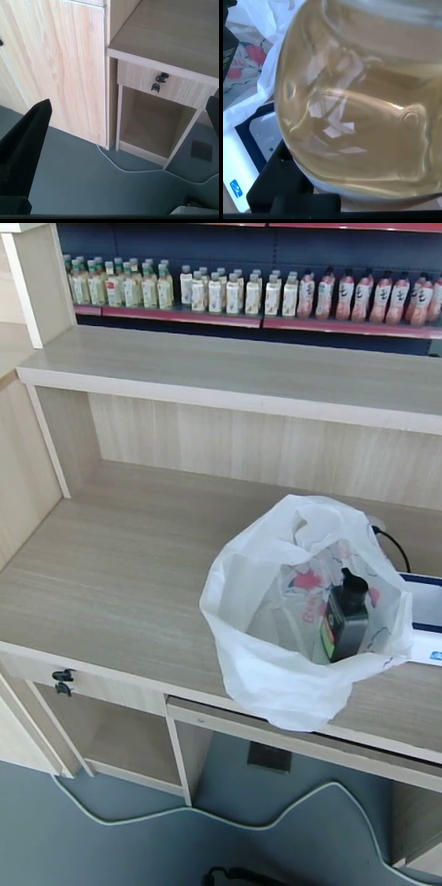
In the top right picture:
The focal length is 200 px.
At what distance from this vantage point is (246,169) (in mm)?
198

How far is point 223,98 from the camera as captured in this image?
26.4 cm

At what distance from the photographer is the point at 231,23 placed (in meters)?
0.336

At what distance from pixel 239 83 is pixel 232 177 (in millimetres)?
138

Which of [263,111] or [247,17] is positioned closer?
[263,111]

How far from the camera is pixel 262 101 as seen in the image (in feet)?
0.629

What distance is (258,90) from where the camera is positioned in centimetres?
18.9

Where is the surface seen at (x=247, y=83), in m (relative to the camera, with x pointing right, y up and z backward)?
(-0.122, 0.038, -0.299)

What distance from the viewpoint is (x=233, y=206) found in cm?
22.4

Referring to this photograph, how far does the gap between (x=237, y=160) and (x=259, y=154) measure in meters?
0.020

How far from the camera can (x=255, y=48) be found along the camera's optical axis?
35.4 cm

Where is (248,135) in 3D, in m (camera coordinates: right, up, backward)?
(-0.085, -0.026, -0.211)

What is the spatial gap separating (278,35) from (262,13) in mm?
54

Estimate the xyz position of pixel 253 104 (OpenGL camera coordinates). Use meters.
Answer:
(-0.071, 0.005, -0.190)

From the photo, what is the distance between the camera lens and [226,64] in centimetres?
23.0

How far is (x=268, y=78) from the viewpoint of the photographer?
7.55 inches

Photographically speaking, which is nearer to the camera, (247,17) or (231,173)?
(231,173)

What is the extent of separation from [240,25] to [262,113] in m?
0.196

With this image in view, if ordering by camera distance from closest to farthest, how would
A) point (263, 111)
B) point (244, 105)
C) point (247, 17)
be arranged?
point (244, 105), point (263, 111), point (247, 17)

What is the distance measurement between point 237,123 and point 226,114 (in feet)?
0.040

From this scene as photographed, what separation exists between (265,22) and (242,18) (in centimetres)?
3.5

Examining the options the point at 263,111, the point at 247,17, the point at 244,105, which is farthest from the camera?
the point at 247,17
